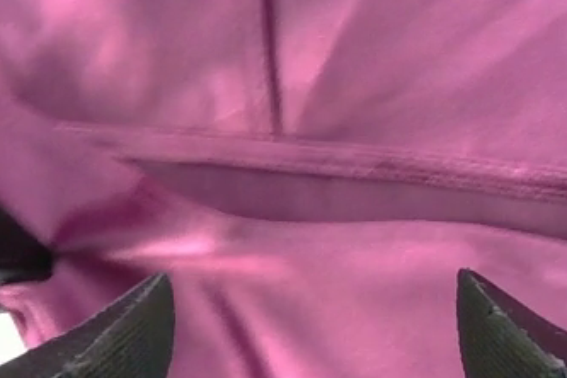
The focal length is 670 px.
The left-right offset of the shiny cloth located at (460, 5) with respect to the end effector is 3.6 cm right.
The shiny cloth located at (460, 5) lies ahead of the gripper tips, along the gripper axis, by 5.6 cm.
